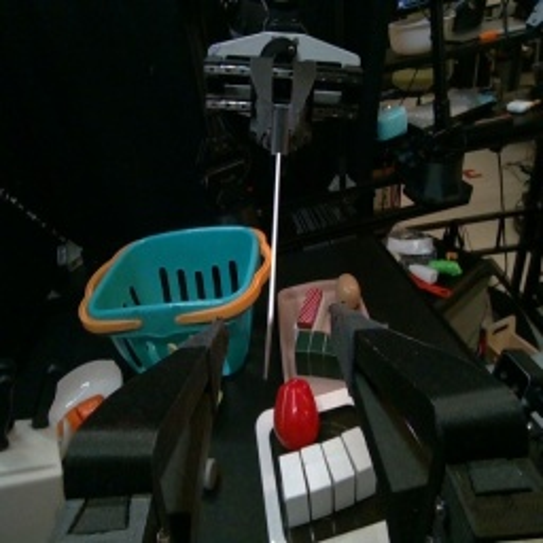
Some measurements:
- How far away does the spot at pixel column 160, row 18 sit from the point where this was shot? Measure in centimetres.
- 71.4 cm.
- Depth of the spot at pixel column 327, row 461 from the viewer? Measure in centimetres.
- 31.3 cm.
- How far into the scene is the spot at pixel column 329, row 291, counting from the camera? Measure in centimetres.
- 63.1 cm.
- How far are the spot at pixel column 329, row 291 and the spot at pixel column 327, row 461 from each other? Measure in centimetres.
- 34.1 cm.
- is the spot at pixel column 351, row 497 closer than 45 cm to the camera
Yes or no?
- Yes.
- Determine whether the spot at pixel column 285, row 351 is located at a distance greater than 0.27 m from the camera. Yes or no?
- Yes.
